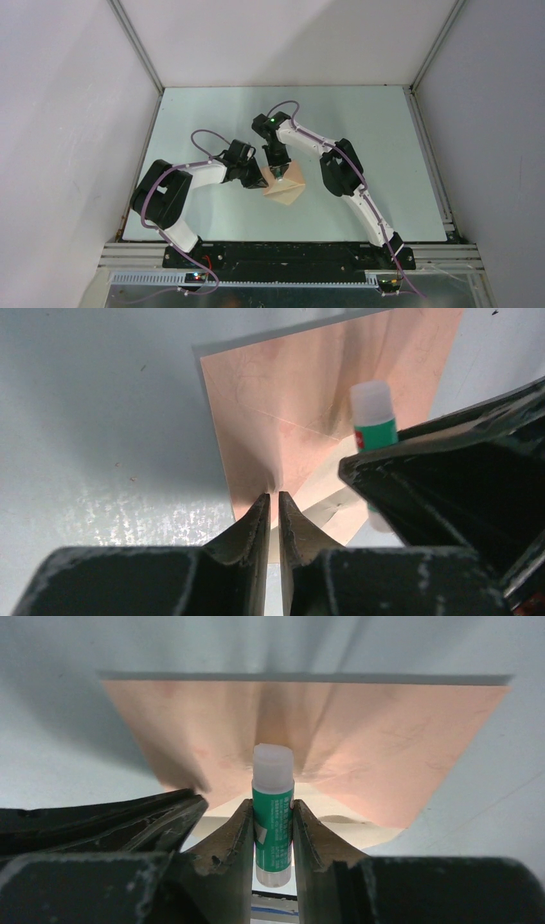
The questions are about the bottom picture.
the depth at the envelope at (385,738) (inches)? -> 5.1 inches
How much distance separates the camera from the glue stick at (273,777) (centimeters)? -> 11.8 centimeters
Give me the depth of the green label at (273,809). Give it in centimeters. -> 12.4 centimeters
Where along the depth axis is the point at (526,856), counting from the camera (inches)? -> 8.6 inches
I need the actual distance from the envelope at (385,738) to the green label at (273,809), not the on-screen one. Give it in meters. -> 0.062 meters
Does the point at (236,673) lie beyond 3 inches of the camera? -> Yes
